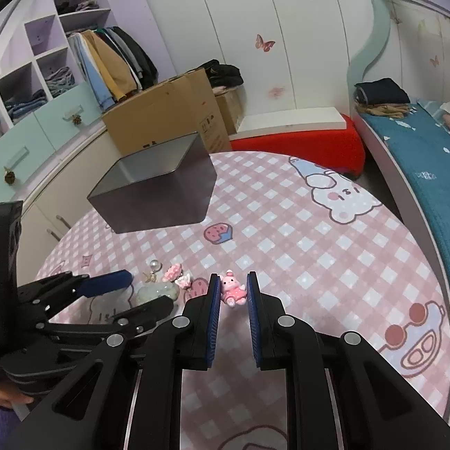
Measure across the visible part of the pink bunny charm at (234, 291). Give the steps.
True size ~ 1.9 cm
Opposite edges: (234, 276), (234, 306)
Apparent size = 306 - 276 = 30 px
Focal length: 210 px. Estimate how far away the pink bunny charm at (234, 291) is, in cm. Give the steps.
Depth = focal length * true size / apparent size = 210 * 1.9 / 30 = 13.3 cm
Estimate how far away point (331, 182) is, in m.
0.21
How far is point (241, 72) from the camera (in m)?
1.13
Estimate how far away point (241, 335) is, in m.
0.14
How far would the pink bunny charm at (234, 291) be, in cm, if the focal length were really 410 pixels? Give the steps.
Depth = focal length * true size / apparent size = 410 * 1.9 / 30 = 26.0 cm
